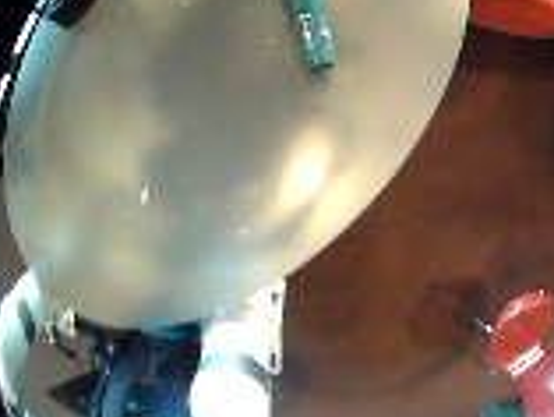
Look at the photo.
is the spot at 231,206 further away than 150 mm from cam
yes
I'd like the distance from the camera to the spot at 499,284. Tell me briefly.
Depth: 1100 mm.
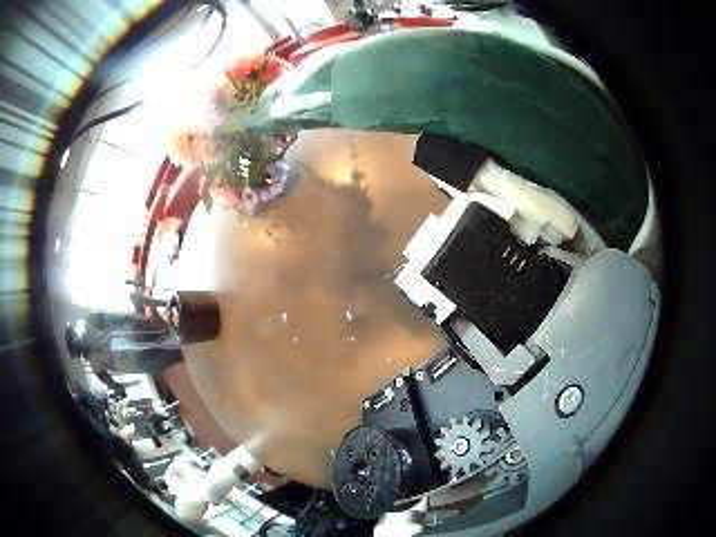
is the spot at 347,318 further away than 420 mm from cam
no
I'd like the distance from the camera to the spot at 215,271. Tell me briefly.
Depth: 317 mm.
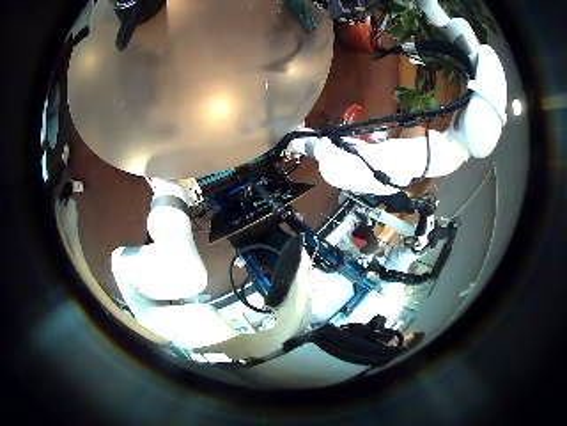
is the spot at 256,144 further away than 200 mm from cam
yes
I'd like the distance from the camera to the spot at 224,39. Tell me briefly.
Depth: 241 mm.
